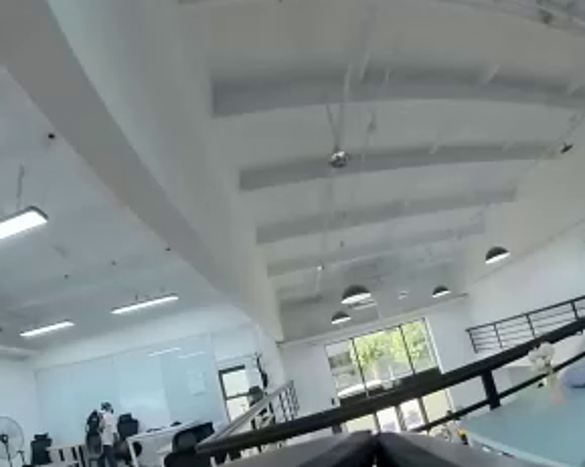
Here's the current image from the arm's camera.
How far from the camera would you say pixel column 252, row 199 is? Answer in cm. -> 470.8 cm.
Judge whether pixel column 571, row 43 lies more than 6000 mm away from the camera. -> No.
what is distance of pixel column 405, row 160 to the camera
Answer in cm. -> 434.4 cm.
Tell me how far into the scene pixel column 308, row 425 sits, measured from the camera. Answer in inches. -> 53.2 in.
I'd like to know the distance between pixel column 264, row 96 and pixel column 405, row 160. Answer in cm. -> 241.6 cm.
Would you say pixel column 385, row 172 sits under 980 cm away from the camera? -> Yes.
